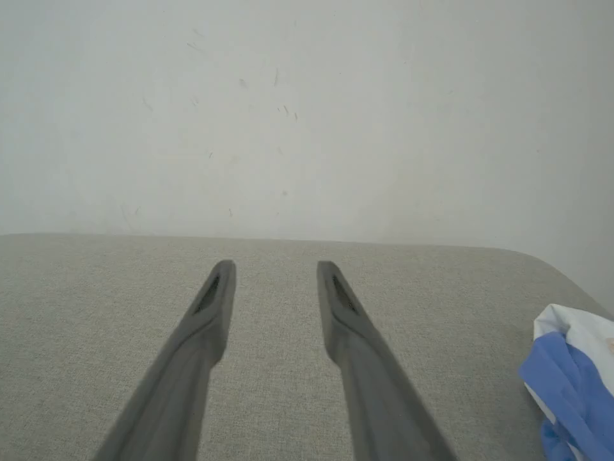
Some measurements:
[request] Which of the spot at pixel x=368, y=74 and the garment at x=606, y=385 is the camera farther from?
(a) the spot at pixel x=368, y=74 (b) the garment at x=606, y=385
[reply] a
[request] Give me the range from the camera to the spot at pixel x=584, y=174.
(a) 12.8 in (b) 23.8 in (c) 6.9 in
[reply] b
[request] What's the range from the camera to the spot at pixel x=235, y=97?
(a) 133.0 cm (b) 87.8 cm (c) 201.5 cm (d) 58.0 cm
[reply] d
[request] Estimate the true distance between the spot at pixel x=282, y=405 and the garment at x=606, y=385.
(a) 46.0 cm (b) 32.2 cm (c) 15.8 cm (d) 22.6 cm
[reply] d
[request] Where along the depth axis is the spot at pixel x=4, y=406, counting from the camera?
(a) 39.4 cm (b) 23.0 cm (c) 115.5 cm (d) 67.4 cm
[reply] b
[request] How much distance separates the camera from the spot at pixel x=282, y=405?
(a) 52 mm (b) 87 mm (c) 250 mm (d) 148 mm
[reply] c
